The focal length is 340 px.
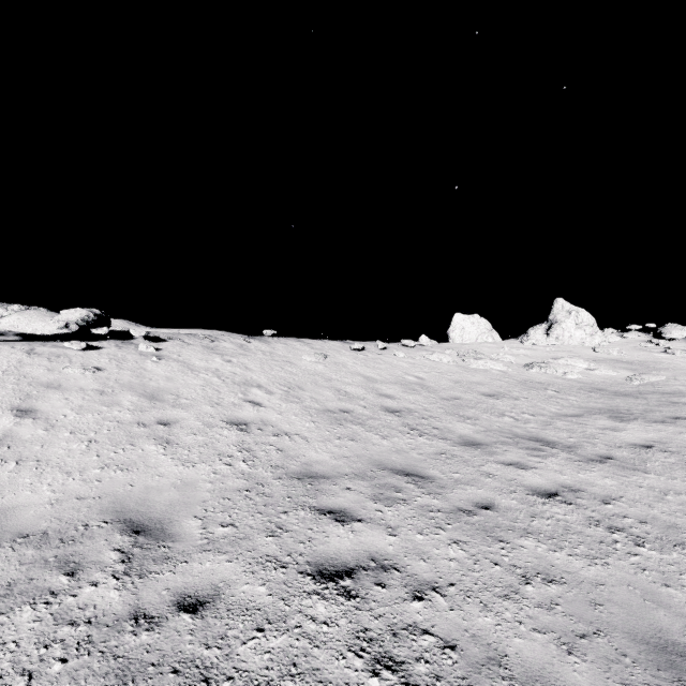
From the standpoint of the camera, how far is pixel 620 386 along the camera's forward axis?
13.1 metres

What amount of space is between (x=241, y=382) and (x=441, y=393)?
627 cm

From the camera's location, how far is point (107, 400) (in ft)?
23.3

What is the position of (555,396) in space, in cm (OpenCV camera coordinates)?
(733, 183, 1182)

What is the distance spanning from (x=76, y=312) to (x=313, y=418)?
8433mm

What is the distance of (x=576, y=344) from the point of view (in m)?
18.4

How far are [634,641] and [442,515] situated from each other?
219 centimetres

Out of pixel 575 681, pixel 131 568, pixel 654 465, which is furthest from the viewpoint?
pixel 654 465

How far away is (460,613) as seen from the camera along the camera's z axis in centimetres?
327

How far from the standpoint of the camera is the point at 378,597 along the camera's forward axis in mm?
3369

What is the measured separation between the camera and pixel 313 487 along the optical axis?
17.6 ft

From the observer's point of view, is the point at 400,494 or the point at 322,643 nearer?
the point at 322,643

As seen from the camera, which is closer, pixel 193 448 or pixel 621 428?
pixel 193 448

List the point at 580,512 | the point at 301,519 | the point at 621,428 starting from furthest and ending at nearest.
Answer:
the point at 621,428 → the point at 580,512 → the point at 301,519

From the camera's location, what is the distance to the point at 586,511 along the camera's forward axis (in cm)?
529

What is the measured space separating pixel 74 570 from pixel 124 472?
1.92 metres

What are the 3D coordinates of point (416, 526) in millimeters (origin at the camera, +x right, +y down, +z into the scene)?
(976, 2443, 4559)

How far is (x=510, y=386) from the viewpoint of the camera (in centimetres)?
1244

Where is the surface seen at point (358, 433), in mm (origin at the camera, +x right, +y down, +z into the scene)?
(348, 2030, 7688)

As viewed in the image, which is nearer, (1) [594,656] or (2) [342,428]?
(1) [594,656]

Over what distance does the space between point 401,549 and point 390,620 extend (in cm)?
99

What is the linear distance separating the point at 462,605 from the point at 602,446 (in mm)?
6736

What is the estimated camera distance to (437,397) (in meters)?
10.9
